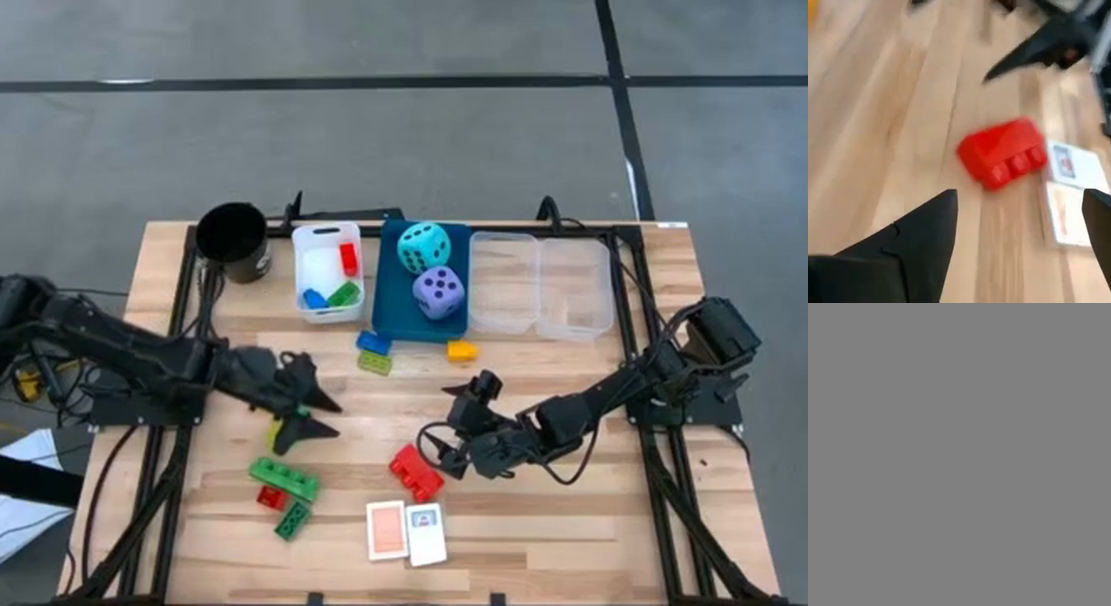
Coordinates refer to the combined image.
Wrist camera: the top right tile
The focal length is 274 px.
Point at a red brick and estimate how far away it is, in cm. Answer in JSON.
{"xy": [1002, 153], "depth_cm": 26.7}
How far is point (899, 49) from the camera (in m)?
0.316
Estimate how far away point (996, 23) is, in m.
0.475
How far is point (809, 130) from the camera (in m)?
0.216
